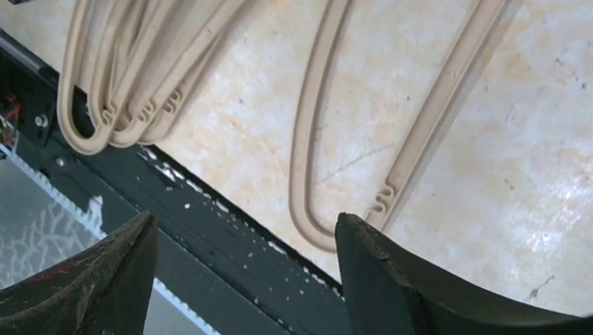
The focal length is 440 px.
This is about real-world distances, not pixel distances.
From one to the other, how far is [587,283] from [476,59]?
16.3 centimetres

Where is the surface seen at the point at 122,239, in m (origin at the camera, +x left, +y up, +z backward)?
(0.045, -0.019, -0.111)

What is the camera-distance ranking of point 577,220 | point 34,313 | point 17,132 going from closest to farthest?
1. point 34,313
2. point 577,220
3. point 17,132

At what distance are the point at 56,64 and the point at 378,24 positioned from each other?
0.349m

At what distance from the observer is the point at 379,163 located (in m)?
0.341

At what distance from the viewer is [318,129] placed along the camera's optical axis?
1.164 feet

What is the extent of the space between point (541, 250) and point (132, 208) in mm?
357

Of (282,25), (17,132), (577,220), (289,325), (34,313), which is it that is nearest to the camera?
(34,313)

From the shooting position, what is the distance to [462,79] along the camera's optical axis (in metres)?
0.307

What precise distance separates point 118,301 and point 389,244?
2.67 inches

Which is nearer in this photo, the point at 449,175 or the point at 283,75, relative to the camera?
the point at 449,175

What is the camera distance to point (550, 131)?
294 millimetres

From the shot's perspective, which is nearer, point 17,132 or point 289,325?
point 289,325

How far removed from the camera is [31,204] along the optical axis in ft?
1.670

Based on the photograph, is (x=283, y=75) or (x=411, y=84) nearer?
(x=411, y=84)

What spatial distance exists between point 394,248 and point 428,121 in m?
0.228

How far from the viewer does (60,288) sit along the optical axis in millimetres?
80

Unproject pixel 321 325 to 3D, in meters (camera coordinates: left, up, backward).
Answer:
(-0.021, -0.135, -0.382)

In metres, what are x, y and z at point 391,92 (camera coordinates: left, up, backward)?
(-0.068, 0.055, -0.328)

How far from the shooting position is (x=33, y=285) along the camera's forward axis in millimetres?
83

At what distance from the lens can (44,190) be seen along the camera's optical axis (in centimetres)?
49.4

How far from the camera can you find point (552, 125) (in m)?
0.293

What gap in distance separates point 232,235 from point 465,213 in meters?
0.198
